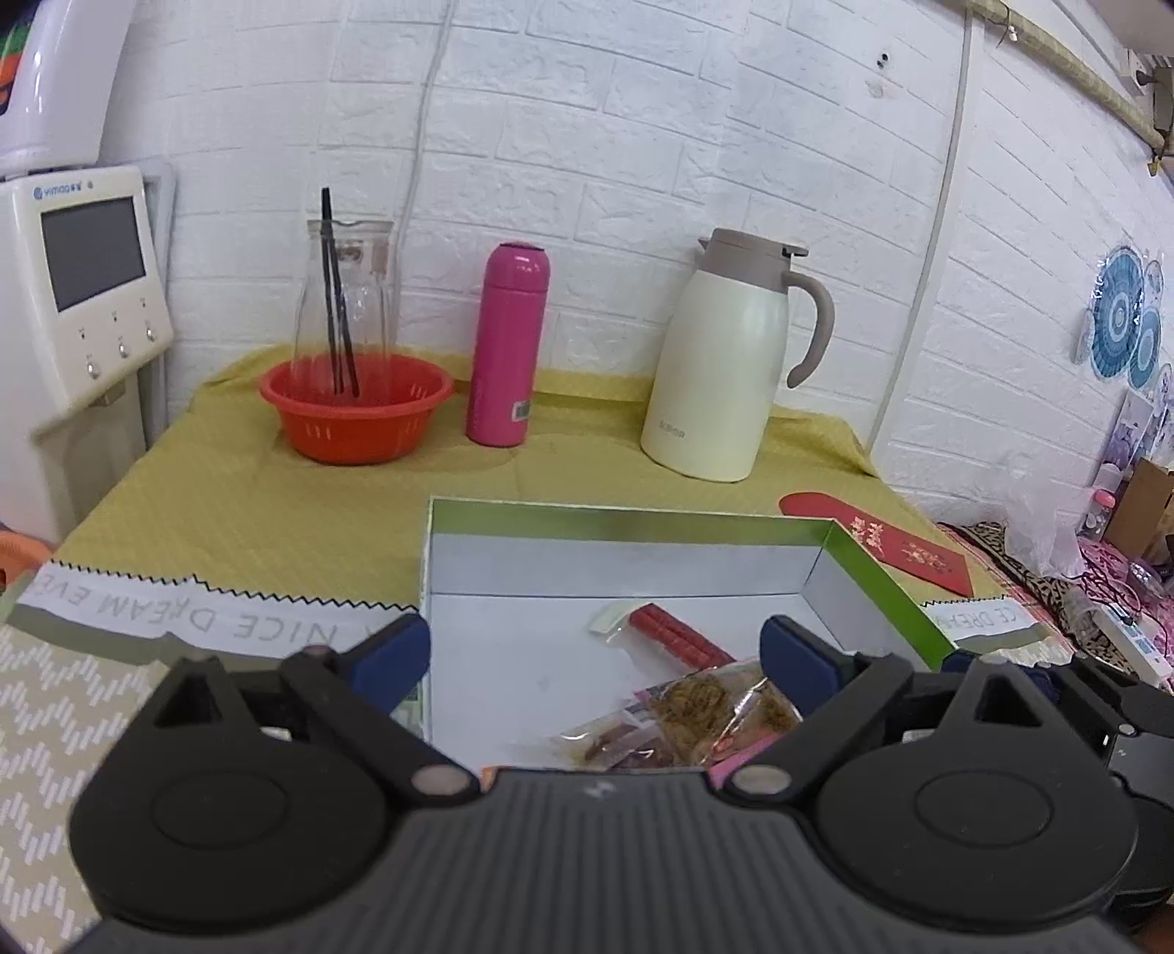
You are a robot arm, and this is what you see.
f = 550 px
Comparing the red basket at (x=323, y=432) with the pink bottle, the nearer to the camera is the red basket.
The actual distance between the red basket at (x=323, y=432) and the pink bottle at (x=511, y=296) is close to 8.3 in.
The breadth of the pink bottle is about 2.4 in.
